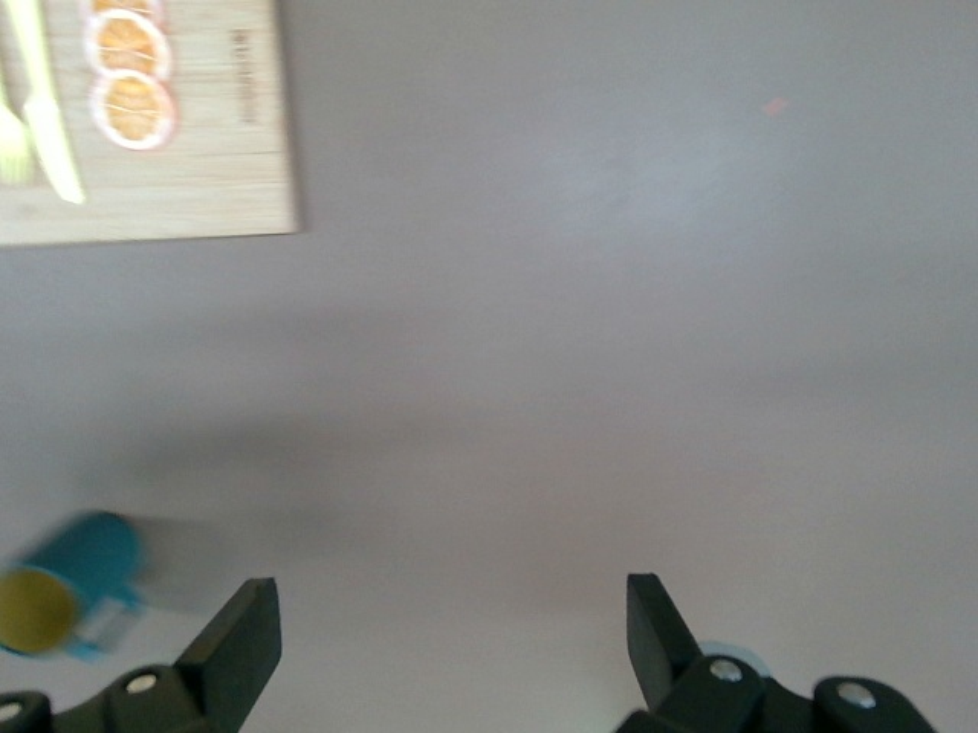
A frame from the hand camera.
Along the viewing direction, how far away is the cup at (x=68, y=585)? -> About 45.4 centimetres.
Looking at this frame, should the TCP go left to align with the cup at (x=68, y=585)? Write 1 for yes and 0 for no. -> 1
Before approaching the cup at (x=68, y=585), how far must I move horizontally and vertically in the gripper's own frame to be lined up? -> 31.6 centimetres to the left / 14.1 centimetres down.
